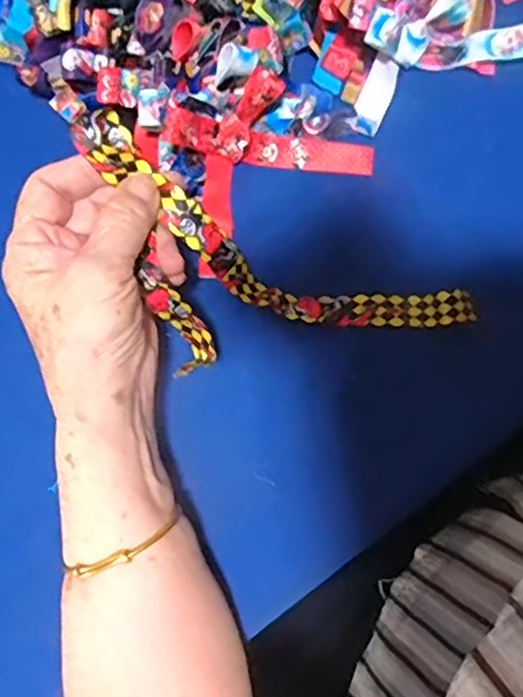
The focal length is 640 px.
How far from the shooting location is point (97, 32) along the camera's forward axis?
0.41 metres

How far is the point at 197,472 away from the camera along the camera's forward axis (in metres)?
0.38

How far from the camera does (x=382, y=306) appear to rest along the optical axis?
1.325 ft

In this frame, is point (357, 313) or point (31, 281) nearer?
point (31, 281)

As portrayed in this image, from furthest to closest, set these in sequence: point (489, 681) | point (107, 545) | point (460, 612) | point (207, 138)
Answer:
point (207, 138), point (460, 612), point (107, 545), point (489, 681)

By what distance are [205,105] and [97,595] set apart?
298mm

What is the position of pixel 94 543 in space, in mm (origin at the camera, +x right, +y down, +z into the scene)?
(-79, 93, 301)

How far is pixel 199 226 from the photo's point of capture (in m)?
0.34

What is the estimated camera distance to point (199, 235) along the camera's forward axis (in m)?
0.34

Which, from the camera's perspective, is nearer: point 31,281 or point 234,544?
point 31,281

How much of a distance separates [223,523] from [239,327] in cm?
12.0

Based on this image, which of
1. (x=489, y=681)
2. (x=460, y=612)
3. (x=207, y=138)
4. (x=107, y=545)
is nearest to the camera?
(x=489, y=681)

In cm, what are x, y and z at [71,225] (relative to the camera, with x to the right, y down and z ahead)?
(-9.9, -6.4, 33.9)

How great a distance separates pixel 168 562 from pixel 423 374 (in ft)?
0.62

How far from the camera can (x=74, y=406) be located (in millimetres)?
304

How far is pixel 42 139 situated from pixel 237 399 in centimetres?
22.3

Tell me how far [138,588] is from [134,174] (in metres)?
0.21

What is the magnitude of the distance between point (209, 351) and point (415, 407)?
13.2 centimetres

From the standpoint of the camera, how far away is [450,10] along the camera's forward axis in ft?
1.40

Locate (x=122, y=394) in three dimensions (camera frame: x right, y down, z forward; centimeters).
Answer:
(-6.7, 2.2, 31.0)

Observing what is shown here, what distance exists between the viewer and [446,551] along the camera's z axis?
41.1cm

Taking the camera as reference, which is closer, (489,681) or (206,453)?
(489,681)

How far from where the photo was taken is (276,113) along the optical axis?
0.43 m
